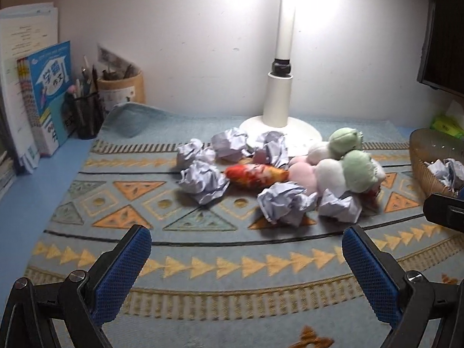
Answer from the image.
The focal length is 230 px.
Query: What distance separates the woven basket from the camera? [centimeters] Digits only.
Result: 37.1
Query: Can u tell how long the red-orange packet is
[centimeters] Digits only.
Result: 7.9
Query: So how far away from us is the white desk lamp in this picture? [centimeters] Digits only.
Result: 41.6
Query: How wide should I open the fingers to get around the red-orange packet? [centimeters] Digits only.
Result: 3.0
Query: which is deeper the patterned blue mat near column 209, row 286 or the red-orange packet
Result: red-orange packet
